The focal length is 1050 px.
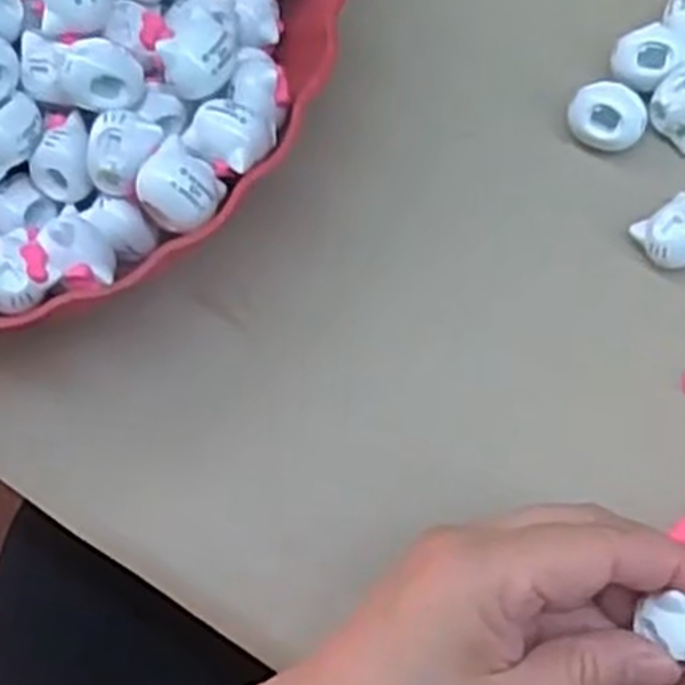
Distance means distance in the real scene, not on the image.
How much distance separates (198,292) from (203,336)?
0.015 metres

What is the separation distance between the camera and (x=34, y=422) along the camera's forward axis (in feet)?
1.118

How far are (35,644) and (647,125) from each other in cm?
39.2

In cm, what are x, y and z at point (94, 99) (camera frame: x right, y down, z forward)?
(-7.6, -7.3, 32.8)

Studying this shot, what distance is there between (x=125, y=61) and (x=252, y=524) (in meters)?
0.151

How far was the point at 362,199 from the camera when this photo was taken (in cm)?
36.9

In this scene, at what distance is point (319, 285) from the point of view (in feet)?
1.184

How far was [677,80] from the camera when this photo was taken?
0.366 m

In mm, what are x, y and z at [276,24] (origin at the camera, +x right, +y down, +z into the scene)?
(-23, -109, 377)

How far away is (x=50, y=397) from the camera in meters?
0.343

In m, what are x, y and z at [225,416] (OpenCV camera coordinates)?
(-0.039, 0.026, 0.350)

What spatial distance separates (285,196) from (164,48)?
62 millimetres

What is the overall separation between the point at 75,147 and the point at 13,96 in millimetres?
24

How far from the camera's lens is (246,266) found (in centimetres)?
35.6

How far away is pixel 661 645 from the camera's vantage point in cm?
27.5

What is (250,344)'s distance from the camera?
1.160ft

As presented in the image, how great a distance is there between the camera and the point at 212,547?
336 millimetres
